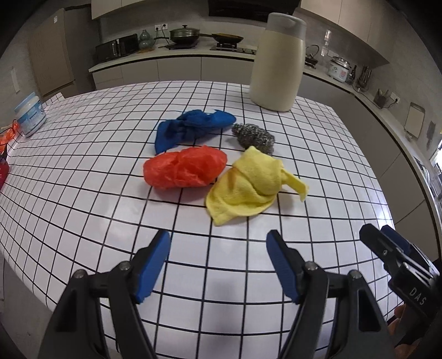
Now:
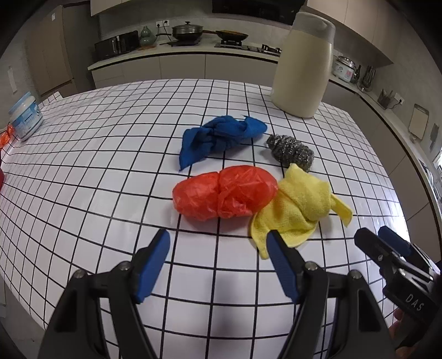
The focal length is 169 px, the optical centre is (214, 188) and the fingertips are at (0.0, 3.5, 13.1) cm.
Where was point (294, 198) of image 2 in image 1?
[244, 172]
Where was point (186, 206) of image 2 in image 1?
[150, 176]
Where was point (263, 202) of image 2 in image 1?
[211, 172]
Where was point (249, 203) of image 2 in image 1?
[200, 174]
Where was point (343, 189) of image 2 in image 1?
[310, 173]
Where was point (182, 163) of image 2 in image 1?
[157, 149]
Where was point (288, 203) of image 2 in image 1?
[239, 176]
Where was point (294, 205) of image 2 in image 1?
[244, 178]
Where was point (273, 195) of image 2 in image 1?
[221, 167]
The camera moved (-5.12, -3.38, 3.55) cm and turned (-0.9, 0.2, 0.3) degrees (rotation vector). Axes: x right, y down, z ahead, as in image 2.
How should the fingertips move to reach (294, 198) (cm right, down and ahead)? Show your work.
Same point in image 1: (244, 172)
Lens distortion: too large to triangulate
Depth ~ 17.0 cm
Right of the camera ~ 8.7 cm
Down from the camera ~ 1.1 cm
Offset = (right, down, depth) - fingertips = (8.7, 1.1, 17.0) - (0.0, 3.5, 13.1) = (8.7, -2.4, 3.9) cm
Between the fingers? no
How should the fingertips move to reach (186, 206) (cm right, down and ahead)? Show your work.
Same point in image 1: (150, 176)
Lens distortion: too large to triangulate
Depth ~ 15.7 cm
Right of the camera = (x - centre x) * depth / focal length = (186 - 214) * 15.7 / 169 = -2.6 cm
Down from the camera = (y - centre y) * depth / focal length = (206 - 188) * 15.7 / 169 = 1.7 cm
Offset = (right, down, depth) - fingertips = (-2.6, 1.7, 15.7) - (0.0, 3.5, 13.1) = (-2.6, -1.8, 2.6) cm
Between the fingers? no
